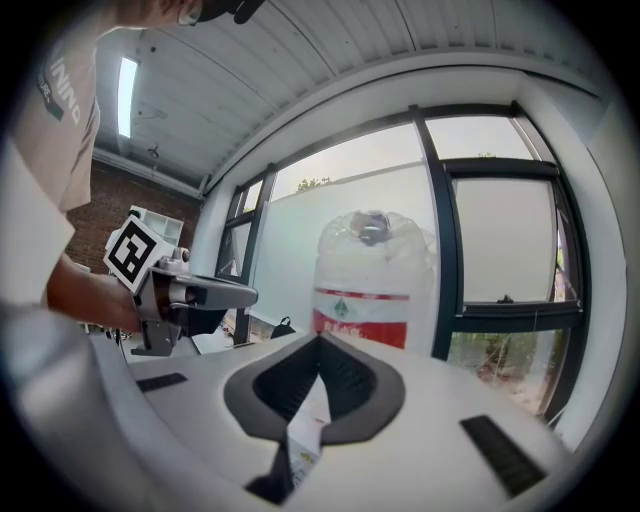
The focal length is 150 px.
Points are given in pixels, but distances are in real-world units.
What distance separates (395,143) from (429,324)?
1287mm

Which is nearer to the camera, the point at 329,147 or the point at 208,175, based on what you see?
the point at 329,147

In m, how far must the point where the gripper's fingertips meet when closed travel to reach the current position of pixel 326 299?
0.151

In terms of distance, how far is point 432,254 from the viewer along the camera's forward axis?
268mm

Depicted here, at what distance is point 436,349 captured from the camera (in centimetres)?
55.3

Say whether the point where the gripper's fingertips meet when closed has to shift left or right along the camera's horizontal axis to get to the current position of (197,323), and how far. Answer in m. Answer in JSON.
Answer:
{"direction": "left", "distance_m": 0.171}

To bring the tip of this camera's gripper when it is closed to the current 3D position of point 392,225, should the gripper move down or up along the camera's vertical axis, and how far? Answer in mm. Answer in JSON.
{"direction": "up", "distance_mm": 108}

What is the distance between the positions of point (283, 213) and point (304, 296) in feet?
2.803

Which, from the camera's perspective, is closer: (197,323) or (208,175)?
(197,323)

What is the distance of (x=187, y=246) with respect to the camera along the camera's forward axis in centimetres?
237.3

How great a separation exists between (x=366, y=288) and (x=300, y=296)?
994 millimetres

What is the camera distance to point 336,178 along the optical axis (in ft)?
3.937

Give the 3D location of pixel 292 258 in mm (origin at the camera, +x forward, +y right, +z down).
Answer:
(1272, -249, 12)

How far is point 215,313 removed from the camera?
0.184 meters

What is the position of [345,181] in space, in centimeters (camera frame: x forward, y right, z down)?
(113.1, 19.2, -60.8)

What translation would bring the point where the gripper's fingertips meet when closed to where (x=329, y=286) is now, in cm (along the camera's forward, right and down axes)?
(15.2, 2.1, -0.2)

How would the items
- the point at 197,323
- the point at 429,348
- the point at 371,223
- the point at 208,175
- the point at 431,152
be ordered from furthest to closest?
the point at 208,175 > the point at 431,152 > the point at 429,348 > the point at 371,223 > the point at 197,323

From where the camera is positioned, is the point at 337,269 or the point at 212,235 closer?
the point at 337,269

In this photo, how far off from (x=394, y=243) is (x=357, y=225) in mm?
70

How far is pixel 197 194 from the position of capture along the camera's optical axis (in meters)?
2.280

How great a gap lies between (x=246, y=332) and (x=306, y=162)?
195.5 cm

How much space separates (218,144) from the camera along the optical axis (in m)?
1.637

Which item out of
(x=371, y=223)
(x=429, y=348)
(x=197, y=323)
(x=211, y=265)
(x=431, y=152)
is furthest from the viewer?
(x=211, y=265)

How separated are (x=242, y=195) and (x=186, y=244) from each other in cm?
153.5

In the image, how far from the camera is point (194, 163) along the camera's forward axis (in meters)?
1.934

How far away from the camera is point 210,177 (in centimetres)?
235.7

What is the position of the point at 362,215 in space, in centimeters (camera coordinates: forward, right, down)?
(27.1, 7.6, -7.8)
